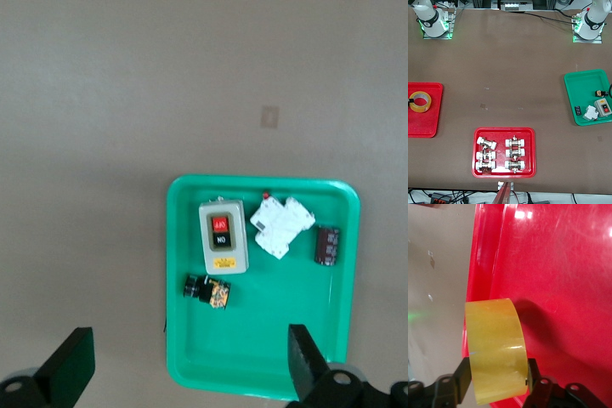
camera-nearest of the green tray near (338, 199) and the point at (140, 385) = the green tray near (338, 199)
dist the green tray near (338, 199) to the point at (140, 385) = 45 centimetres
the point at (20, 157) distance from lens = 54 centimetres
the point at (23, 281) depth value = 58 centimetres
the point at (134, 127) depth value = 50 centimetres
